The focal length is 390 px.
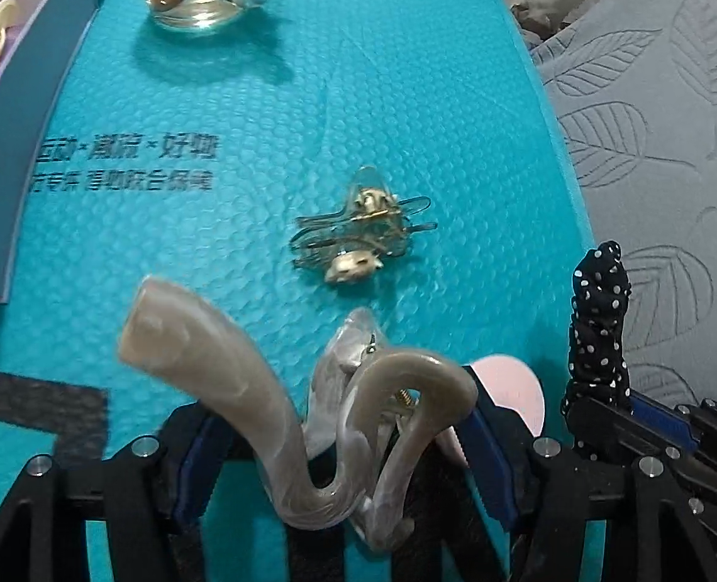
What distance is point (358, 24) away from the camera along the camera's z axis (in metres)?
0.218

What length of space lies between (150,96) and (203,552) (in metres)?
0.222

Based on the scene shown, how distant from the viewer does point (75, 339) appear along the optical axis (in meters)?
0.128

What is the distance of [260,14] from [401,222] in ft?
0.592

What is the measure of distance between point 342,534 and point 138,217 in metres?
0.162

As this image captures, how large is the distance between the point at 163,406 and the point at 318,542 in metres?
0.083

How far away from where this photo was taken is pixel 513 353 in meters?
0.179

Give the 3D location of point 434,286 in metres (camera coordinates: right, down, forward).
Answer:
(0.035, -0.002, 0.177)

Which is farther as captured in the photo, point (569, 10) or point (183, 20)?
point (569, 10)

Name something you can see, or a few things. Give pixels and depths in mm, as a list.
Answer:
- worktop [344,107]: 194 mm
- gold hairpins [363,236]: 153 mm

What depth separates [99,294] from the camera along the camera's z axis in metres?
0.136

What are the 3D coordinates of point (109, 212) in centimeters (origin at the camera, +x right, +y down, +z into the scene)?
(-11.3, -3.5, 14.6)

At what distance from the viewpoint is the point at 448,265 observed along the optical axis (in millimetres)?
182

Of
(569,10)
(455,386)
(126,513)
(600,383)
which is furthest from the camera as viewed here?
(569,10)

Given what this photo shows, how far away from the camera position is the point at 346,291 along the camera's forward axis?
16.6 cm

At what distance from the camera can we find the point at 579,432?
130 millimetres

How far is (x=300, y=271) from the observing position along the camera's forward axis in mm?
163

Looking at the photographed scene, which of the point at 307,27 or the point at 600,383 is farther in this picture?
the point at 307,27
